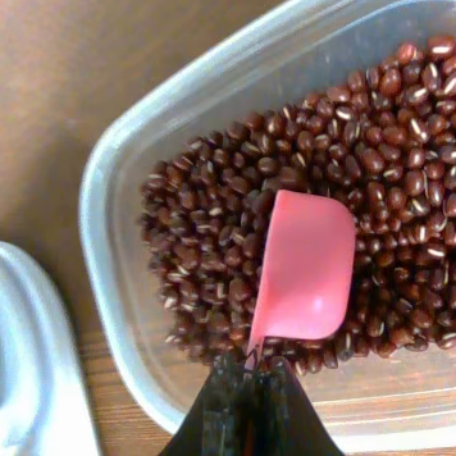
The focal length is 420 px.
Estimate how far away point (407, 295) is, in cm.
13.2
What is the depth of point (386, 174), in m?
0.131
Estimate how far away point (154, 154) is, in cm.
15.4
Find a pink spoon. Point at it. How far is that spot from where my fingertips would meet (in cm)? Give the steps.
Where the fingertips would meet: pixel (259, 377), depth ≈ 9.5 cm
Pink spoon: pixel (310, 236), depth ≈ 11.3 cm
Forward = object depth - fingertip depth = 11.3 - 9.5 = 1.8 cm
Right of the fingertips ≈ 1.4 cm
Down from the fingertips ≈ -3.2 cm
Total distance = √(forward² + right² + down²) = √(1.8² + 1.4² + (-3.2)²) = 3.9 cm
